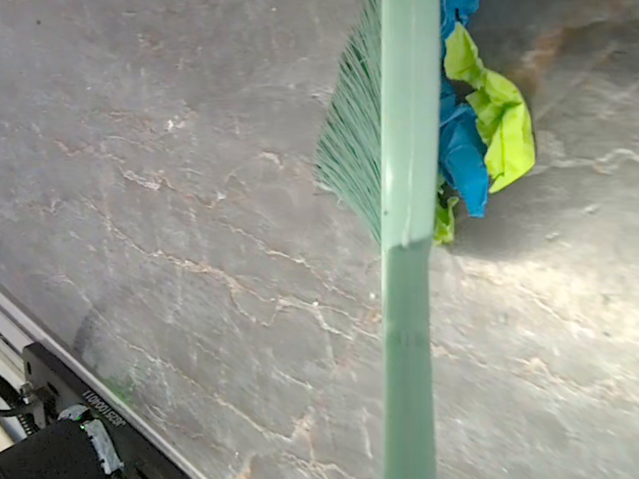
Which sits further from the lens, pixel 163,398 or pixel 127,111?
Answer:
Pixel 163,398
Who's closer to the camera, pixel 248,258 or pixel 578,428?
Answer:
Pixel 578,428
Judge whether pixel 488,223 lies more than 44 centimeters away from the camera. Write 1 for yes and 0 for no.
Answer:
0
